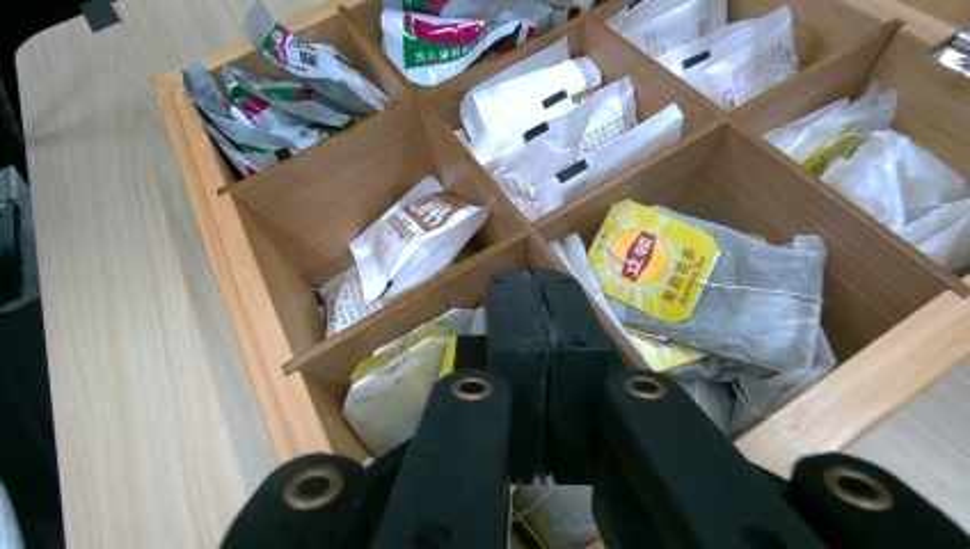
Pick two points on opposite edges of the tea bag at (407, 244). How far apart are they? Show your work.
Real size ~ 4.2 cm
Endpoints: (362, 285), (460, 199)
Apparent size = sqrt((460 - 362)**2 + (285 - 199)**2) = 130 px
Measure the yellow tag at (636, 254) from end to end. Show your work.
Real size ~ 3.1 cm
Endpoints: (597, 236), (701, 284)
Apparent size = sqrt((701 - 597)**2 + (284 - 236)**2) = 115 px
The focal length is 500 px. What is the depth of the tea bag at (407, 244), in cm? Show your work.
Distance = focal length * real size / apparent size = 500 * 4.2 / 130 = 16.2 cm
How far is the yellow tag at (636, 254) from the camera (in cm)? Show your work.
Distance = focal length * real size / apparent size = 500 * 3.1 / 115 = 13.5 cm
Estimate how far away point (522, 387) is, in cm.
8.0
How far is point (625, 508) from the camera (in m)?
0.068
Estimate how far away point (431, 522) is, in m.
0.049
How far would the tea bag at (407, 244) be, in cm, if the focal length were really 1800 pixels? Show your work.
Distance = focal length * real size / apparent size = 1800 * 4.2 / 130 = 58.2 cm
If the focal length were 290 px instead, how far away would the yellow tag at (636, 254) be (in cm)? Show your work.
Distance = focal length * real size / apparent size = 290 * 3.1 / 115 = 7.8 cm
